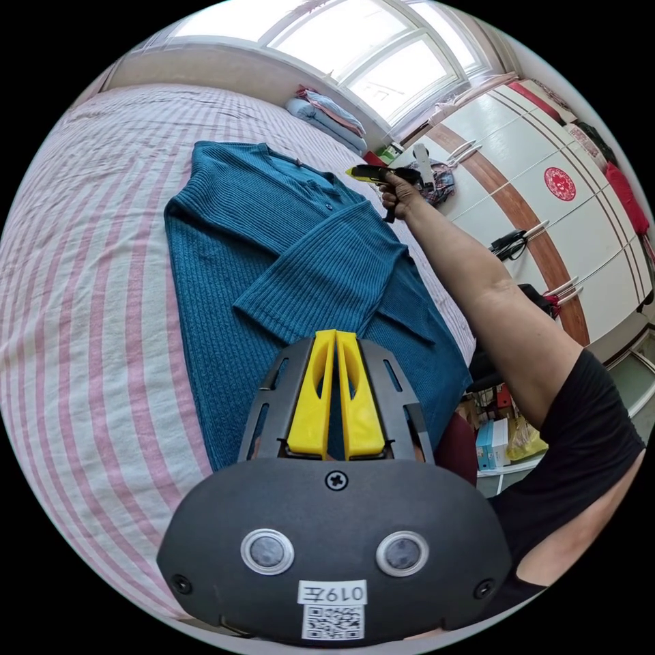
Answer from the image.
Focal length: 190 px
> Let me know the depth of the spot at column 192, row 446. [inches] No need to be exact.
5 inches
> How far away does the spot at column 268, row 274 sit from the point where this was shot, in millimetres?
240 millimetres
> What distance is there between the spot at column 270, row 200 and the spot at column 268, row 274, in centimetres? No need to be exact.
18 centimetres
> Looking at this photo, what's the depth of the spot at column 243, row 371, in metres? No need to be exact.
0.18 metres
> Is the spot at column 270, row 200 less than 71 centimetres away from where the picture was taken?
Yes
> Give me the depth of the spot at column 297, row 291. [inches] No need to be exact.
10 inches
